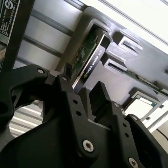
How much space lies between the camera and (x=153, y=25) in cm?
20.7

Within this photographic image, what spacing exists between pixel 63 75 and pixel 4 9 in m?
0.132

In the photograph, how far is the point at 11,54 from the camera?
0.661 ft

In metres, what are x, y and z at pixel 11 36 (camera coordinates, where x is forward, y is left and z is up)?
(0.189, 0.102, 0.067)

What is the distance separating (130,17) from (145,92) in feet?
0.450

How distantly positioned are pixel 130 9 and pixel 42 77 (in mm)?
167

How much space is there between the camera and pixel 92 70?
15.7 cm

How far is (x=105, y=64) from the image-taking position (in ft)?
0.673

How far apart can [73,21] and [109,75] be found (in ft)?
0.347

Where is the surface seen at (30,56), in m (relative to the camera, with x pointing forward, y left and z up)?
(0.225, 0.089, 0.045)

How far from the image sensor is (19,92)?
8.7cm

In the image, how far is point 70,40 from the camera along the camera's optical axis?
212mm

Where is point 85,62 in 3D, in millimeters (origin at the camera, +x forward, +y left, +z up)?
(150, -2, 23)

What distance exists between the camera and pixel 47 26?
201 mm

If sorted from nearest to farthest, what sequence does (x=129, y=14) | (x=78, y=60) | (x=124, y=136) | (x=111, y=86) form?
(x=124, y=136) → (x=78, y=60) → (x=129, y=14) → (x=111, y=86)

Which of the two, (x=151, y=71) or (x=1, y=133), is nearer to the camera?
(x=1, y=133)

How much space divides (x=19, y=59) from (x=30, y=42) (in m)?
0.036

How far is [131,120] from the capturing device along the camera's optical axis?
0.363 feet

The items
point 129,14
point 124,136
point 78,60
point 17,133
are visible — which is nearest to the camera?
point 124,136

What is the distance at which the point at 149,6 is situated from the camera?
195 mm

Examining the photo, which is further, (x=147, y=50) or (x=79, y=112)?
(x=147, y=50)

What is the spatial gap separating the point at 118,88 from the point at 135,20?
115mm
